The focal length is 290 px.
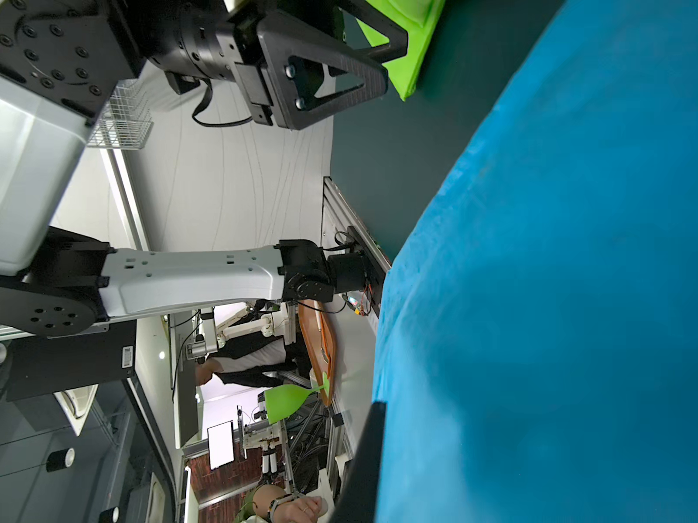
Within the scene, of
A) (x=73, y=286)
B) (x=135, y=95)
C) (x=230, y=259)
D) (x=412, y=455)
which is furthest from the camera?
(x=135, y=95)

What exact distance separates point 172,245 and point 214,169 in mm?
208

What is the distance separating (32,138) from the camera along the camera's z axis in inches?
9.82

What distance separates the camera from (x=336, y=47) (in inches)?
7.22

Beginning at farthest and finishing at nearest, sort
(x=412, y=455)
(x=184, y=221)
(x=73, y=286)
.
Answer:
(x=184, y=221) → (x=73, y=286) → (x=412, y=455)

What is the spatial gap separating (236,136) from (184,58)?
0.418 meters

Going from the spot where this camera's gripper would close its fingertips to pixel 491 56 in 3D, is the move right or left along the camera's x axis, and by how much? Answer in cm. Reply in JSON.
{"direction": "right", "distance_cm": 10.5}

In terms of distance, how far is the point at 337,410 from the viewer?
0.779 metres

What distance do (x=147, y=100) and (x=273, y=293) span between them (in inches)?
15.99

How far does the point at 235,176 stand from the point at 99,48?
0.455 m

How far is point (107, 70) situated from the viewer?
226 millimetres

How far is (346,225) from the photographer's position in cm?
58.6

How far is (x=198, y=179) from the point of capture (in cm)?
64.9

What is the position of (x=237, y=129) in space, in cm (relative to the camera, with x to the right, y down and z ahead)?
(-21.9, -24.7, 61.1)

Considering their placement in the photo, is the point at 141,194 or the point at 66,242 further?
the point at 141,194

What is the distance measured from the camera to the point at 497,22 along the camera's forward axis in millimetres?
217

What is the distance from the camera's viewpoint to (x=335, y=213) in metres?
0.651

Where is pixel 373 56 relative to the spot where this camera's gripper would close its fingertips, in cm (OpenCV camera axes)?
(0.7, -18.0, 10.3)

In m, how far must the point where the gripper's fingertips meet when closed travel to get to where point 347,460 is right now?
0.784

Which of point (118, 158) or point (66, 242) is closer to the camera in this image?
point (66, 242)

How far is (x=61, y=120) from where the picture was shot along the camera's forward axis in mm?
247

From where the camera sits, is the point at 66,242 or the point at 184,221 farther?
the point at 184,221

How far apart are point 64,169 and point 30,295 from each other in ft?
0.406

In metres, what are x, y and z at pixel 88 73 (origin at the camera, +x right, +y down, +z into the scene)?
(-0.182, -0.124, 0.226)

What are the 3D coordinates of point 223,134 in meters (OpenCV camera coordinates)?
(-0.245, -0.236, 0.610)

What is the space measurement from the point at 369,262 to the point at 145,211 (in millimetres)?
502

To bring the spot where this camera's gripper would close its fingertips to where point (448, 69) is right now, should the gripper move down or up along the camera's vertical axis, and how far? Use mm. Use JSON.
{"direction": "up", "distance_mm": 223}
